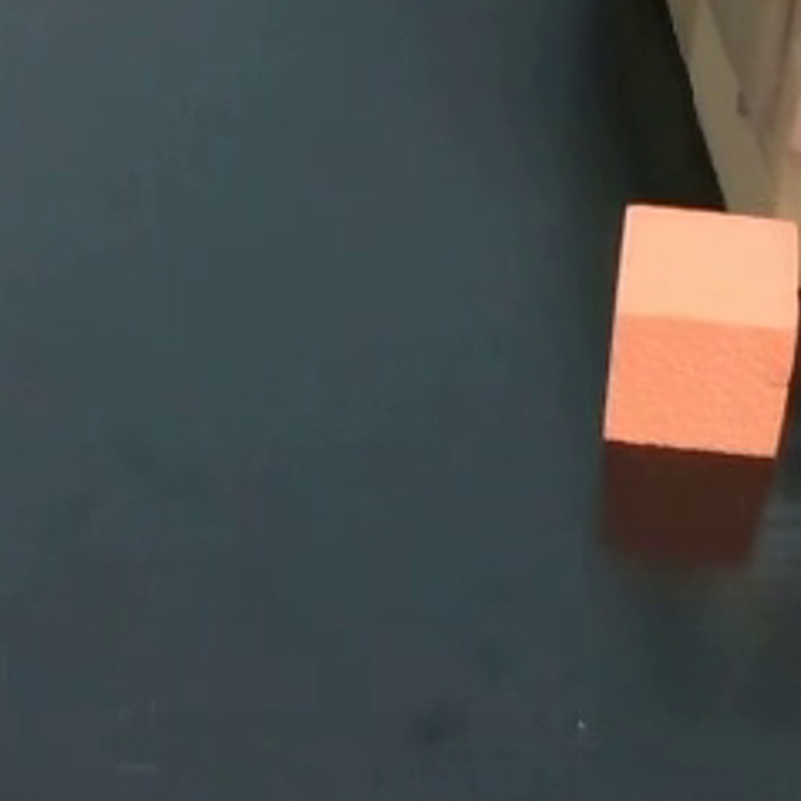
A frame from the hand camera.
> Looking at the orange cube, how wide is it?
3.6 cm
> Longest visible extent of the orange cube?
5.1 cm
> How far does the orange cube lie from the point of view of this shot?
40.9 cm
